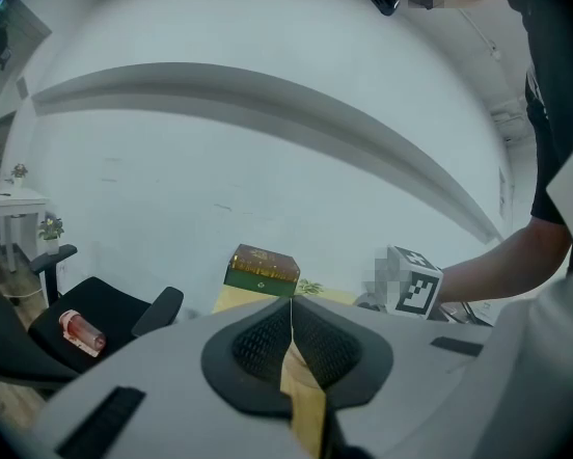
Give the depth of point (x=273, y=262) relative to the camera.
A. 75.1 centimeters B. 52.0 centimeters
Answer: B. 52.0 centimeters
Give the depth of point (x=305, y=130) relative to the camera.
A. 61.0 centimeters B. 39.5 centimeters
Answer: A. 61.0 centimeters
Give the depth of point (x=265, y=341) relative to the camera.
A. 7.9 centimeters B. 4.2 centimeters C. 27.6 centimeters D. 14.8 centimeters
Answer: A. 7.9 centimeters
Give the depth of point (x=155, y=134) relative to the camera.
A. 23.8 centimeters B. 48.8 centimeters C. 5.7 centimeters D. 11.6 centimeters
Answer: B. 48.8 centimeters
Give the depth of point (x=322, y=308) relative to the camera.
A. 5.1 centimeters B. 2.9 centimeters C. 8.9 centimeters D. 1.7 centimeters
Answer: C. 8.9 centimeters
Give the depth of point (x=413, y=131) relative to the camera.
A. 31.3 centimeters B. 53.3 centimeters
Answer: B. 53.3 centimeters
